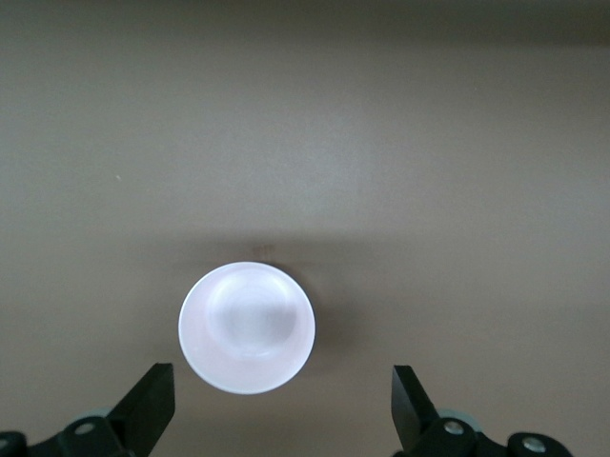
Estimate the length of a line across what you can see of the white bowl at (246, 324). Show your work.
Physical span: about 11.9 cm
Edges: (186, 358), (306, 298)
Span in the image = sqrt((306 - 186)^2 + (358 - 298)^2) = 134 px
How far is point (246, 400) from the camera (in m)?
0.374
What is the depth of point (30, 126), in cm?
34.6
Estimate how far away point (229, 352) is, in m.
0.363
